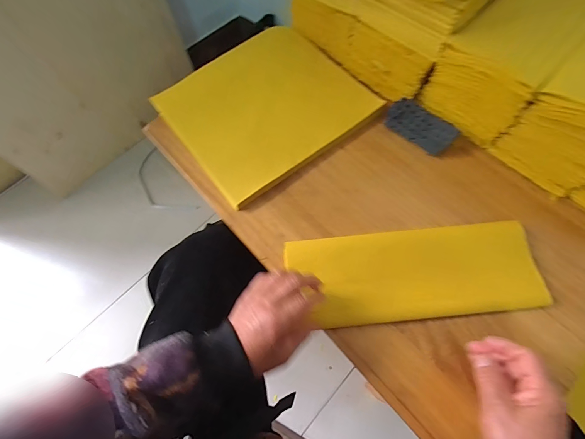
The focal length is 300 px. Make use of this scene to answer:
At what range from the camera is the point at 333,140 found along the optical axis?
1.620ft

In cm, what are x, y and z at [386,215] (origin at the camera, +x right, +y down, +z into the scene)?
(13.5, -0.6, 43.6)

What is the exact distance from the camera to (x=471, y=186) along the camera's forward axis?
0.445 m

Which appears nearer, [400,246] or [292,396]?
[400,246]

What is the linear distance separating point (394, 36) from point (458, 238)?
0.317 metres

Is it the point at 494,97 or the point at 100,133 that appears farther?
the point at 100,133

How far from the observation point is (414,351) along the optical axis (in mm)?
359

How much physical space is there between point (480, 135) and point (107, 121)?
100.7 cm

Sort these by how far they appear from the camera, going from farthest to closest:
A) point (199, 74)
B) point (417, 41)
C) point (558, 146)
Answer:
point (199, 74)
point (417, 41)
point (558, 146)

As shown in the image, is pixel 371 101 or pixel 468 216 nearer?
pixel 468 216

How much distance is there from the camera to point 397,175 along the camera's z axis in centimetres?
45.8

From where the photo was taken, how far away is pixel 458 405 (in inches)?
13.29

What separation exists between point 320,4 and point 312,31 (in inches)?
2.01

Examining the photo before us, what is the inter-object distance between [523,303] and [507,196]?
0.494 ft

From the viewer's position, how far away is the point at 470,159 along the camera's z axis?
0.468m

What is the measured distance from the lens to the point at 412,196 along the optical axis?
0.443 m

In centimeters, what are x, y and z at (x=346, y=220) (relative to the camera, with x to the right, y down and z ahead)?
(7.8, 0.1, 43.7)

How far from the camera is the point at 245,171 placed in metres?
0.459

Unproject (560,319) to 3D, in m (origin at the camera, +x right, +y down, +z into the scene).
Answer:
(0.323, 0.121, 0.365)

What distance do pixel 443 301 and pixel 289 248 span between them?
8.01 inches

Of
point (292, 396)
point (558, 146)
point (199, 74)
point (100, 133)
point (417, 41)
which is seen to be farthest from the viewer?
point (100, 133)

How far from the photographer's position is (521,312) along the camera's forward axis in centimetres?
37.4

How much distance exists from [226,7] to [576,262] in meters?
1.241
